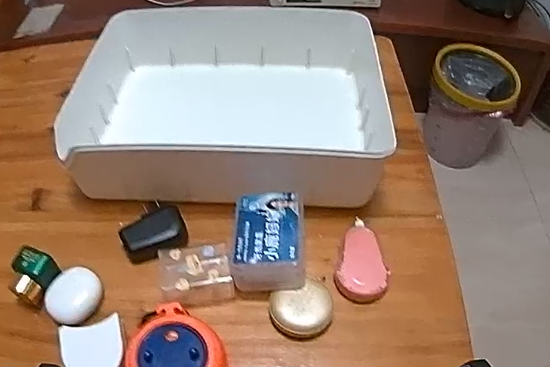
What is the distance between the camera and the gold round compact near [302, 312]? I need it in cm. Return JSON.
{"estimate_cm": 36.5}
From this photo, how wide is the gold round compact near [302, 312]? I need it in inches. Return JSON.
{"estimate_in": 2.0}
